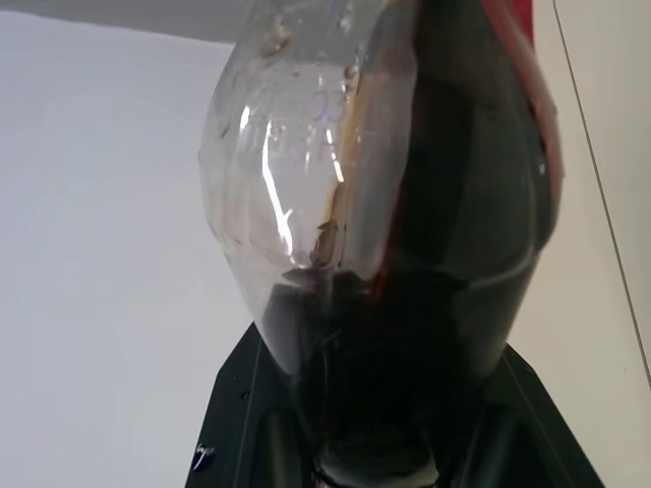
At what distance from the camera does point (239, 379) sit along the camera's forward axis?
68 mm

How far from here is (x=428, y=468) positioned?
6.7cm

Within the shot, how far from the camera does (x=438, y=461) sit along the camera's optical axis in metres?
0.066

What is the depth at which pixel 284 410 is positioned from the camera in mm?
64

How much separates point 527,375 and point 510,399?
1.0 centimetres

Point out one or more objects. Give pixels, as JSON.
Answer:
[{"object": "dark cola-like drink", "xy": [458, 203]}]

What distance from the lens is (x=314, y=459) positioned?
6.6cm

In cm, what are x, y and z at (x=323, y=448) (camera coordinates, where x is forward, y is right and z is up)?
(6.5, -0.1, -3.3)

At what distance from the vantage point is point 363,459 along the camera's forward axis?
6.6 cm

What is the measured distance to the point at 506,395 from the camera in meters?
0.068

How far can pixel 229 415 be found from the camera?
0.062 meters

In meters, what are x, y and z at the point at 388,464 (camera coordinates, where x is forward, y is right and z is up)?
(0.066, 0.010, -0.036)

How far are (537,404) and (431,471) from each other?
0.022 metres
